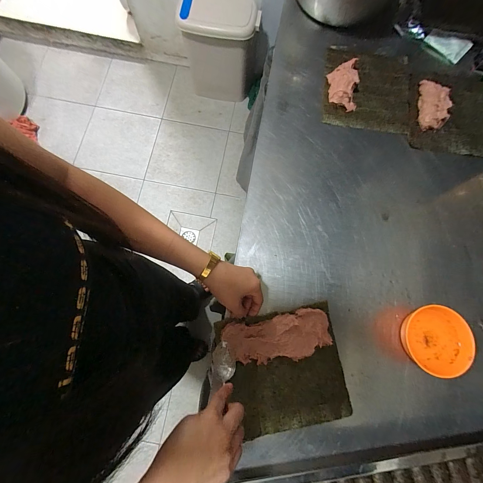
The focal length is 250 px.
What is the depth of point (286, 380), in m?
0.40
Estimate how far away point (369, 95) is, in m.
0.52
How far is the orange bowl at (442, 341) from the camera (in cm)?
41.3
